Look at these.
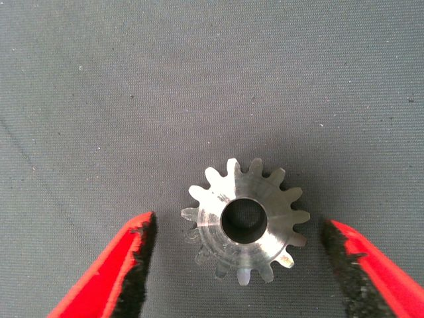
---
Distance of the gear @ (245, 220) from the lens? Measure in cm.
Roughly 10.0 centimeters.

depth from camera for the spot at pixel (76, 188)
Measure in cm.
Roughly 11.4 centimeters.

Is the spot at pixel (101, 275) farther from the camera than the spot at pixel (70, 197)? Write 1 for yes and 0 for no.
0

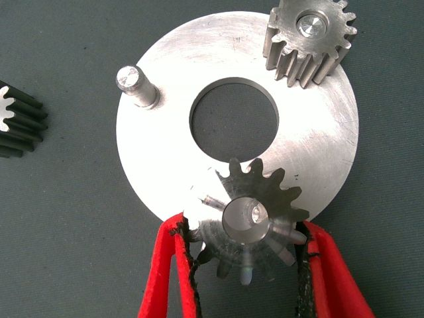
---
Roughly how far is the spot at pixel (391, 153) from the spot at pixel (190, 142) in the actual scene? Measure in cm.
Roughly 11.1 centimeters.

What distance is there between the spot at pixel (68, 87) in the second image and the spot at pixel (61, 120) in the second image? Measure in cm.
Roughly 2.2 centimeters.

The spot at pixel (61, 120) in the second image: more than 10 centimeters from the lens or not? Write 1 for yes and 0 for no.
1

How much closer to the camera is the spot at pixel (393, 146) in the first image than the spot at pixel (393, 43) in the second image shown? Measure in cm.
4.8 centimeters.

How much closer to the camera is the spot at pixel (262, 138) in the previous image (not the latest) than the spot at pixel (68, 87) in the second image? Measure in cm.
5.2 centimeters.

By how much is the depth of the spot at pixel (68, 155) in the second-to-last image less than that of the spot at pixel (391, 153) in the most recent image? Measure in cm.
2.7 centimeters.

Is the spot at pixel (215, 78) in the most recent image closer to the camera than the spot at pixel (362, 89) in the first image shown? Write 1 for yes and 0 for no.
0

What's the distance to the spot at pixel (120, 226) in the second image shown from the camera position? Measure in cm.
Roughly 14.4 centimeters.

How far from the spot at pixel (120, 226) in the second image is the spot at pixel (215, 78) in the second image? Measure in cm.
Roughly 9.9 centimeters.

